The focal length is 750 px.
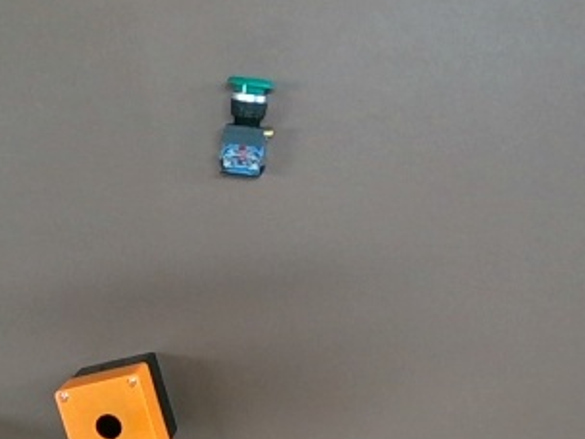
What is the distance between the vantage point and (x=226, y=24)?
2.047 ft

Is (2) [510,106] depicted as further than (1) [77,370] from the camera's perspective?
No

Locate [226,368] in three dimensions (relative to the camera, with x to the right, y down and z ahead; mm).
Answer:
(-59, 133, 657)

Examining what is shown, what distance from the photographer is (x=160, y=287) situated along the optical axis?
65.2 cm

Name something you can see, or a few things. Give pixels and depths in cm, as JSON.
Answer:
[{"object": "green-capped button", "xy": [249, 128], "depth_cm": 60.8}, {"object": "orange box", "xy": [114, 418], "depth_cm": 60.9}]

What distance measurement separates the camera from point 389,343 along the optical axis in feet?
2.123

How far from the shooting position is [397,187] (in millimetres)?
632

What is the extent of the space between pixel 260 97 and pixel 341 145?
0.261 feet

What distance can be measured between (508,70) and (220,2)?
0.243 meters

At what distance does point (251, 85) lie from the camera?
1.980 ft

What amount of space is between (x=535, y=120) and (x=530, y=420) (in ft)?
0.864

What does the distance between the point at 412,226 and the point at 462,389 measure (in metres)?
0.153

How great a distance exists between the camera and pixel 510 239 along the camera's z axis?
631 millimetres

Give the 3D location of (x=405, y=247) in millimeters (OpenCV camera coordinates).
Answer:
(97, 24, 637)

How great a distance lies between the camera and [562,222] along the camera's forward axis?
2.058ft

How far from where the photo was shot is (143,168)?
0.641 meters
